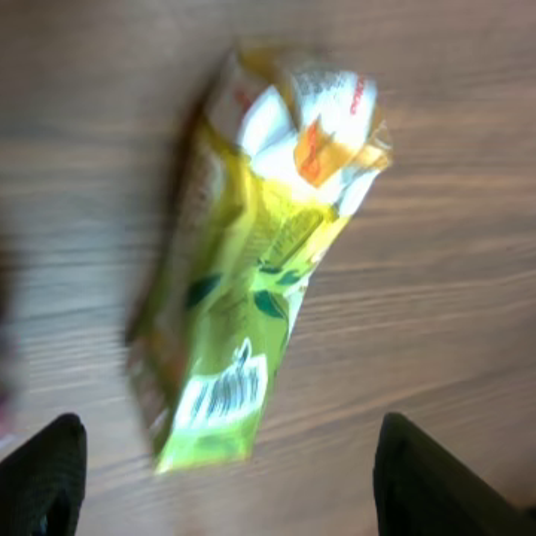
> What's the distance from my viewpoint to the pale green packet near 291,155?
About 12 cm
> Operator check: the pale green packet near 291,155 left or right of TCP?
Right
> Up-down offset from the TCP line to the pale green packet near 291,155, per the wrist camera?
Up 4 cm
